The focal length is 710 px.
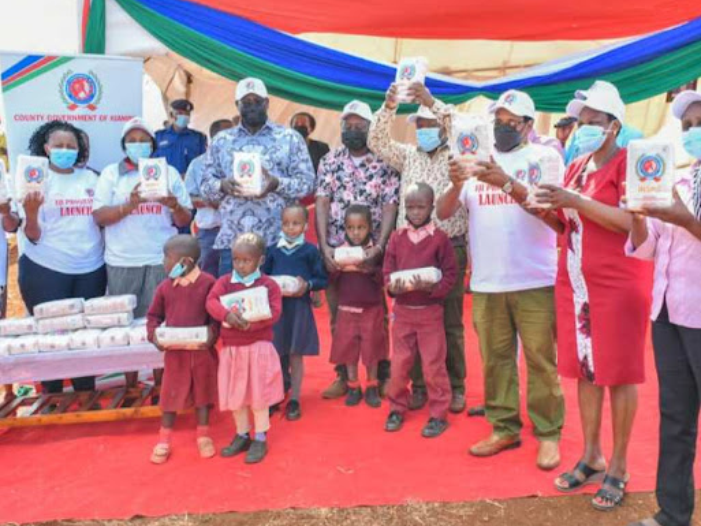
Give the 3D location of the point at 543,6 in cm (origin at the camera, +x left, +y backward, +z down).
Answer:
(-147, -526, -196)

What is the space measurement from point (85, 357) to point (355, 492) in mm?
2029

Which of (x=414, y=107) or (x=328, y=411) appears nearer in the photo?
(x=328, y=411)

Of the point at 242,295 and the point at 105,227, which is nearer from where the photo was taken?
the point at 242,295

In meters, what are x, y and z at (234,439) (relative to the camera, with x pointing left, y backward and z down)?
(0.72, -4.47, 1.09)

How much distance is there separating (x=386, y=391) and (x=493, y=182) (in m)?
2.21

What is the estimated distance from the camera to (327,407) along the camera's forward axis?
16.7 feet

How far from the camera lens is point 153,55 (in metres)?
5.60

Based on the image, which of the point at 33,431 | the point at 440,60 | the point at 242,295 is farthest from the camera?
the point at 440,60

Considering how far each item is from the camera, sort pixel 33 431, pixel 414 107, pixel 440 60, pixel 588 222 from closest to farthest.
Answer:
pixel 588 222
pixel 33 431
pixel 414 107
pixel 440 60

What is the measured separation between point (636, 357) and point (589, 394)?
0.37 metres

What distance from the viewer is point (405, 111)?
5893 millimetres

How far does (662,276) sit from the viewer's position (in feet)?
9.92

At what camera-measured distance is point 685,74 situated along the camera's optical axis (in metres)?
5.25

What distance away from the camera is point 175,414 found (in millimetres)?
4543

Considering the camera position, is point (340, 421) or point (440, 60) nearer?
point (340, 421)

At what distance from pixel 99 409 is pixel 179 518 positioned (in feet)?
5.47

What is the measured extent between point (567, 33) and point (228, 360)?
3.55 meters

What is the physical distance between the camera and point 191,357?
444cm

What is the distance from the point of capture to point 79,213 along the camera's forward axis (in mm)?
5008

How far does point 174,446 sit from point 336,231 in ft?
5.87

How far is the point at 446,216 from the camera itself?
4.35 metres

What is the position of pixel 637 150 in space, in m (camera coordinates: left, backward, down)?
(-1.10, -2.65, -0.43)
